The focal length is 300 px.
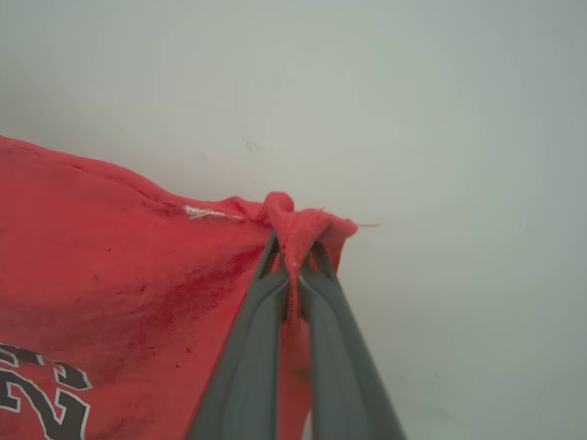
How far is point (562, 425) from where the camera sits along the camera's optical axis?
0.865 ft

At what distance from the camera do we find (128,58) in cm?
23.8

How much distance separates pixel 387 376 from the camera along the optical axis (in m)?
0.293

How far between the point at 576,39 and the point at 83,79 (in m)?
0.364

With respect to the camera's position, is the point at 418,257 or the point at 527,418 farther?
the point at 527,418

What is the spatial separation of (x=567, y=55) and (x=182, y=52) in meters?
0.256

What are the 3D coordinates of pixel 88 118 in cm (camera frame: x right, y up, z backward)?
(-19.0, 9.4, -26.9)

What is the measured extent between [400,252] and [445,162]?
7.7 centimetres

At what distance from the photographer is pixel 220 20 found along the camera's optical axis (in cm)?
21.0

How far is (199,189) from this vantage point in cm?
26.6

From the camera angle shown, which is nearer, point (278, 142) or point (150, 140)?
point (278, 142)

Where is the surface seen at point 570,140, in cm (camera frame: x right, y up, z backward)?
(17.6, 5.1, -18.3)

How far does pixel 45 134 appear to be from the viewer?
289 mm

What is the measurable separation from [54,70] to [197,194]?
0.173 metres

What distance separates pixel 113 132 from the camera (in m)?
0.268

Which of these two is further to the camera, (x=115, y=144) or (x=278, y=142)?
(x=115, y=144)

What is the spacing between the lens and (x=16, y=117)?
29.1 cm

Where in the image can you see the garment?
(85, 256)
